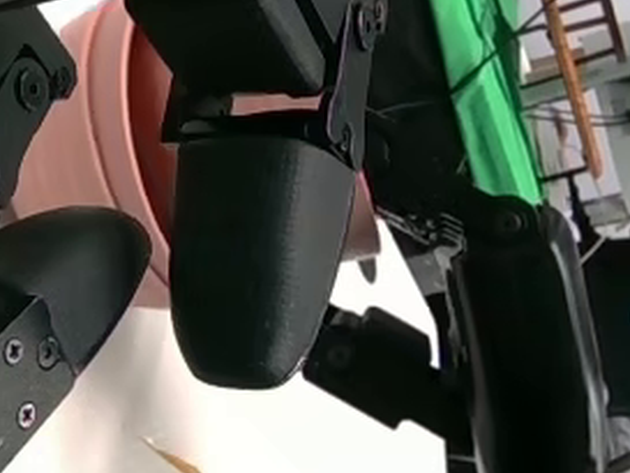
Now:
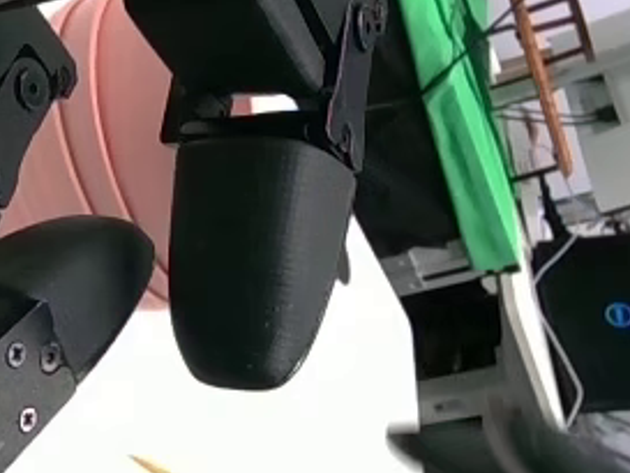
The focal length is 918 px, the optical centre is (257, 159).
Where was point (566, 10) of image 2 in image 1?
[598, 10]
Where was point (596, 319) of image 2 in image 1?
[623, 322]
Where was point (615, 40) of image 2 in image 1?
out of view
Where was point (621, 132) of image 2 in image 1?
out of view
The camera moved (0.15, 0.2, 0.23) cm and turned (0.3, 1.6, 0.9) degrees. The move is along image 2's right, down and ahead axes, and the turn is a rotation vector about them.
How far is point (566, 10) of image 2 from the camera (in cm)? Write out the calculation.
Same point in image 1: (598, 10)
Lens distortion: small
Without the rotation = (598, 10) rotated by (-0.3, -1.6, -0.9) degrees = (567, 11)
Shift in x = 567 - 566 = 1 px, too small to triangulate
Depth ≈ 152.3 cm
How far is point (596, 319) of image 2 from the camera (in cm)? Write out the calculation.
Same point in image 1: (623, 322)
Lens distortion: small
Without the rotation = (623, 322) rotated by (-0.3, -1.6, -0.9) degrees = (596, 320)
Shift in y = 320 - 319 = 1 px, too small to triangulate
Depth ≈ 187.1 cm
